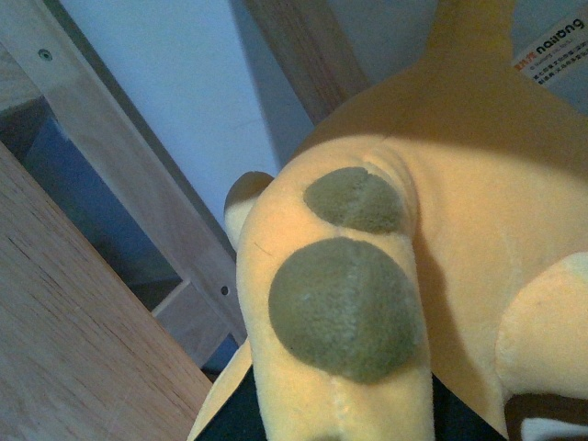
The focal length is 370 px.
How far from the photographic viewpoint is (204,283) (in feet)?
1.45

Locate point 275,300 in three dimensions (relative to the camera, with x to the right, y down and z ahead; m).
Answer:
(-0.003, 0.013, 0.062)

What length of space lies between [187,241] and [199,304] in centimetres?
7.7

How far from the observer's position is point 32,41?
355 millimetres

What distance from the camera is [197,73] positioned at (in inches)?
14.41

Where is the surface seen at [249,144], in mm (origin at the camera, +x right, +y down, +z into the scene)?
(-48, -85, 389)

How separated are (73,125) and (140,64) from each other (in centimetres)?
9.4

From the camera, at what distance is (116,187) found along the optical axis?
15.42 inches

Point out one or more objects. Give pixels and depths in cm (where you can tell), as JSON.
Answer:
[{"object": "small white tag", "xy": [554, 48]}, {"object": "orange plush", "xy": [478, 185]}, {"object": "plush animal", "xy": [386, 294], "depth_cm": 5.9}]

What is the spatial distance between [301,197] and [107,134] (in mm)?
389

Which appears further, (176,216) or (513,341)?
(176,216)

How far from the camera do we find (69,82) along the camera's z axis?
0.37 metres

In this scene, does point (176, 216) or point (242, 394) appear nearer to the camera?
point (242, 394)

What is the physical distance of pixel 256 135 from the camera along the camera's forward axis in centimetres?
37.8

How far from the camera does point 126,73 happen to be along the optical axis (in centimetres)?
40.2

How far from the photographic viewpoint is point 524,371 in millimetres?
93

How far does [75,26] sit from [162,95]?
0.12m
